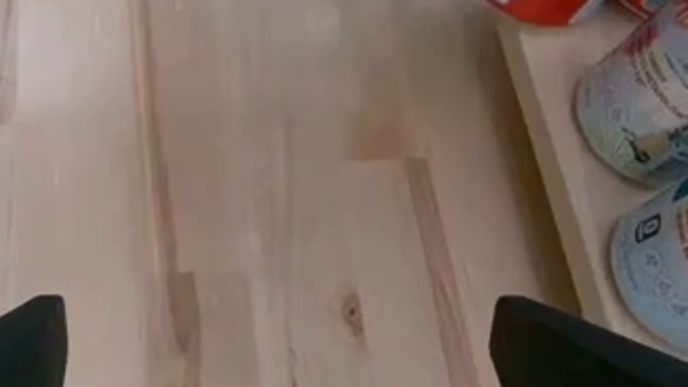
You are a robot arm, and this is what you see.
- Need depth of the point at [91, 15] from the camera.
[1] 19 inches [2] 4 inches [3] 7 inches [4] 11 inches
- 4
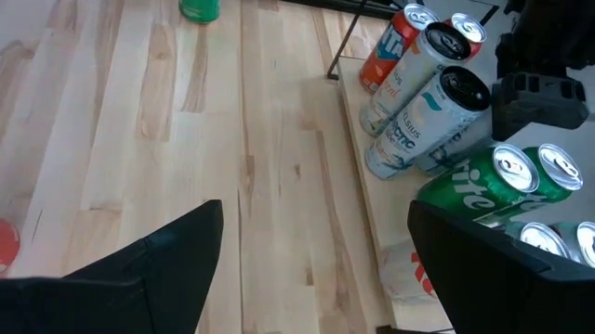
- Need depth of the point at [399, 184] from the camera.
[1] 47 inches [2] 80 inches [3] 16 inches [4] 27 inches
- 3
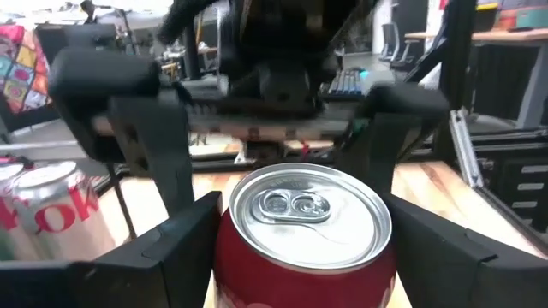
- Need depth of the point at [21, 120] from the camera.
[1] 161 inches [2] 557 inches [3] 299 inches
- 1
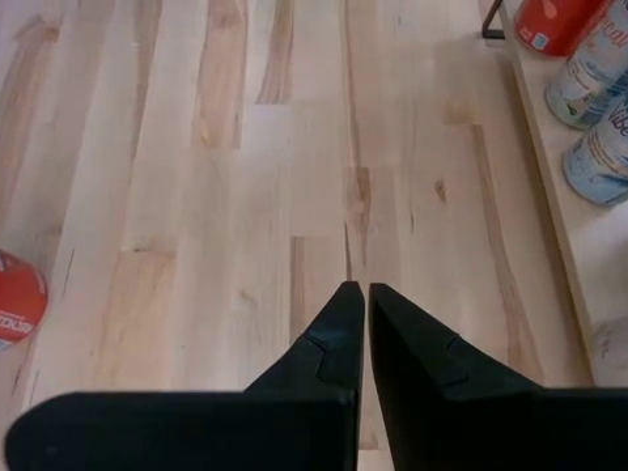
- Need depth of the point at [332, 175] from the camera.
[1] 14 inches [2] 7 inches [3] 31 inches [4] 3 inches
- 1
